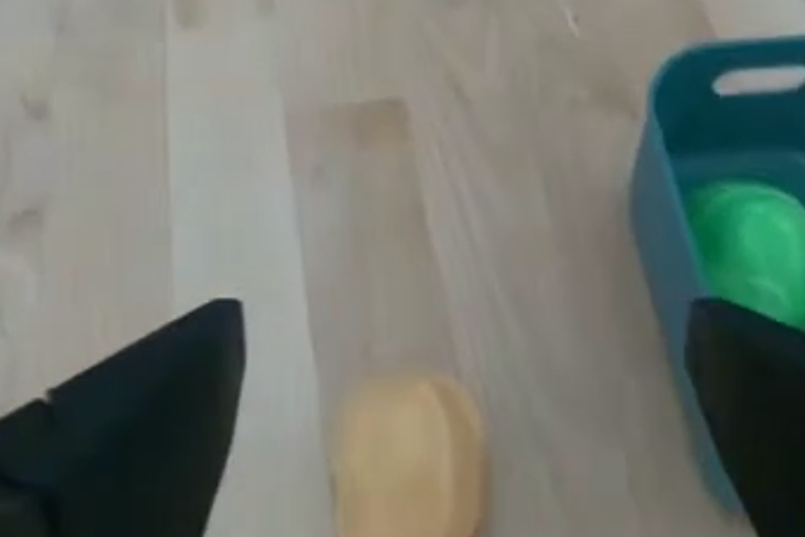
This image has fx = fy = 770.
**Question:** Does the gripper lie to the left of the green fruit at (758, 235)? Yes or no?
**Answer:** Yes.

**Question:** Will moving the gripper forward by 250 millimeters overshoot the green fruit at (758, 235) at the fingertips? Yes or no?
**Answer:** Yes.

